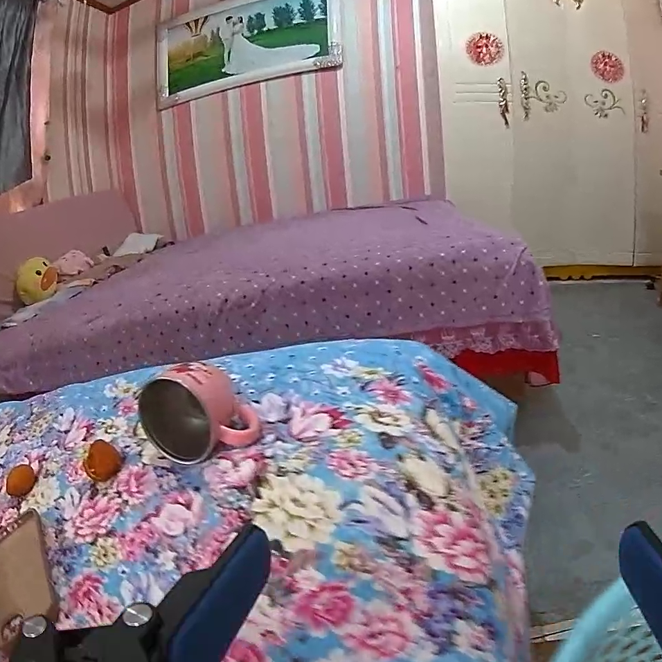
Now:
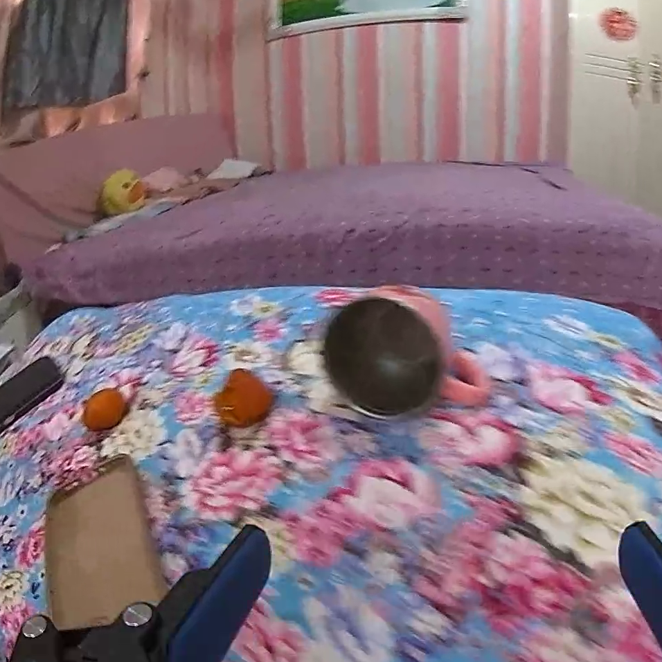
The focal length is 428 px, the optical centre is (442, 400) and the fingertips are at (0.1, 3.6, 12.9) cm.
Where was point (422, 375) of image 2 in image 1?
[202, 430]
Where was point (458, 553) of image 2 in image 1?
[207, 547]
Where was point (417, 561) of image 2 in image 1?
[185, 554]
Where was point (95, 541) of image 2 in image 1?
[15, 569]
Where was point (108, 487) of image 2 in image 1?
[23, 532]
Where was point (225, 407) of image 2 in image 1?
[90, 469]
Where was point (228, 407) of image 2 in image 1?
[92, 469]
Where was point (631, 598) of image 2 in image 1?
[317, 574]
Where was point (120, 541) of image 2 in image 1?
[29, 566]
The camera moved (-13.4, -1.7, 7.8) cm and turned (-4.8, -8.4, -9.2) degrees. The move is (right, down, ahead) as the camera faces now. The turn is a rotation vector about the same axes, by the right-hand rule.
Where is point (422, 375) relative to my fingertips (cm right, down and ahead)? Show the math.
In image 1: (202, 430)
Lens distortion: too large to triangulate
Estimated depth ≈ 26.6 cm
Right of the camera = (x - centre x) × depth / focal length = (422 - 442) × 26.6 / 428 = -1.2 cm
Down from the camera = (y - centre y) × depth / focal length = (375 - 400) × 26.6 / 428 = -1.6 cm
From the fingertips = (right, down, depth) - fingertips = (-1.2, -1.6, 26.6) - (0.1, 3.6, 12.9) = (-1.3, -5.2, 13.7) cm
Would the fingertips close on that exact spot? no
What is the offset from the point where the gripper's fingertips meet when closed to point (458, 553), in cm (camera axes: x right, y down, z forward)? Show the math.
In image 1: (207, 547)
Lens distortion: too large to triangulate
Estimated depth ≈ 18.4 cm
Right of the camera ≈ 0.7 cm
Down from the camera ≈ 6.9 cm
From the fingertips = (right, down, depth) - fingertips = (0.7, 6.9, 18.4) - (0.1, 3.6, 12.9) = (0.6, 3.3, 5.5) cm
Would the fingertips close on that exact spot? no
